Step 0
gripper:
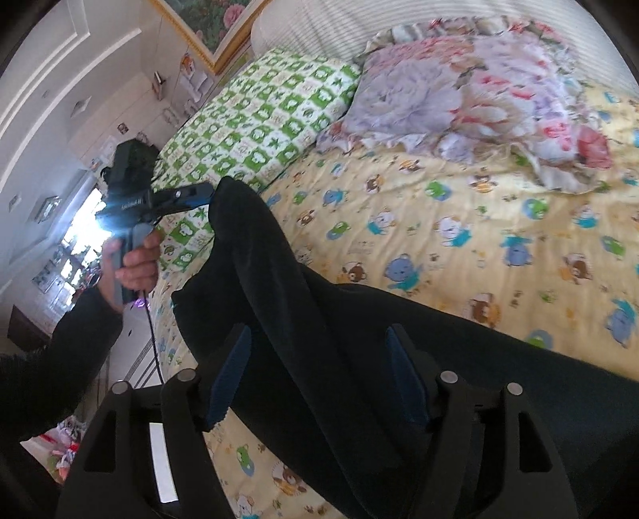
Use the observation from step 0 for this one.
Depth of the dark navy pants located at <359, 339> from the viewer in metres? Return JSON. {"estimate_m": 0.144}
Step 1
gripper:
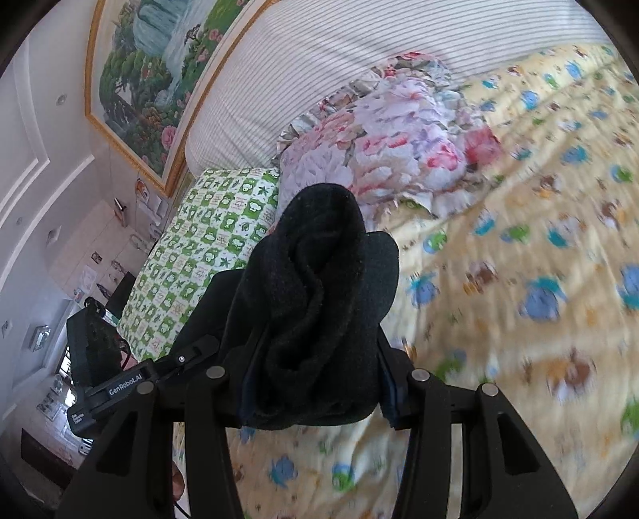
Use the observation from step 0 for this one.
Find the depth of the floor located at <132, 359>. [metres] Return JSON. {"estimate_m": 2.097}
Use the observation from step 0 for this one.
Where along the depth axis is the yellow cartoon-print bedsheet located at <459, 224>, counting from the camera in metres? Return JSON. {"estimate_m": 0.187}
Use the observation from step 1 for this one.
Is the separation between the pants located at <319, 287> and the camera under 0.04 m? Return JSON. {"estimate": false}
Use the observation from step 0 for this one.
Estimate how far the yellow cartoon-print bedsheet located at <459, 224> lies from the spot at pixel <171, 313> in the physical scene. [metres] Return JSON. {"estimate_m": 0.424}
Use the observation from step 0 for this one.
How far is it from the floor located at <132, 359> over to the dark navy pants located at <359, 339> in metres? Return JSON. {"estimate_m": 3.108}
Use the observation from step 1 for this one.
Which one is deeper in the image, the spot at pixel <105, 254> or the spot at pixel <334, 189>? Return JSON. {"estimate": "spot at pixel <105, 254>"}
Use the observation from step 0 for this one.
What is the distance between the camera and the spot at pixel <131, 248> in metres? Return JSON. {"estimate_m": 0.209}
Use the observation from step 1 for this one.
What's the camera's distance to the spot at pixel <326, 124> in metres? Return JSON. {"estimate_m": 0.391}
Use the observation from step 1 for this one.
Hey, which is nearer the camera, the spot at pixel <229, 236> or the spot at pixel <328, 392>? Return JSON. {"estimate": "spot at pixel <328, 392>"}
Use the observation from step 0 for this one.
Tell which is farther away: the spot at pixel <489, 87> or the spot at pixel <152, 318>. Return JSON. {"estimate": "spot at pixel <152, 318>"}
